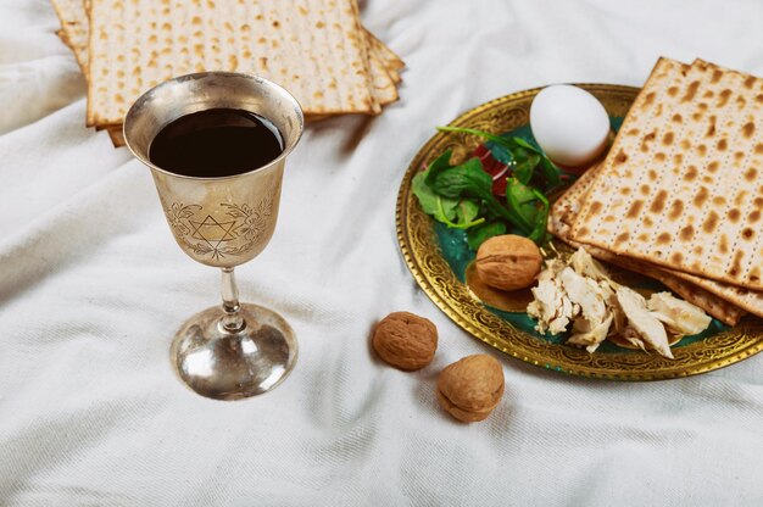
Which is at less depth: the white egg shell at (x=569, y=124) or the walnut in shell at (x=471, y=388)? -> The walnut in shell
How far does the goblet base at (x=234, y=354) sit from the walnut in shell at (x=471, y=388)? -> About 137 millimeters
Roughly how far is the white egg shell at (x=569, y=124) from the square matzah cracker at (x=673, y=280) in the actual scene? -> About 112 millimeters
Need the farther of the goblet base at (x=234, y=354) and the spot at (x=482, y=71) from the camera. -> The spot at (x=482, y=71)
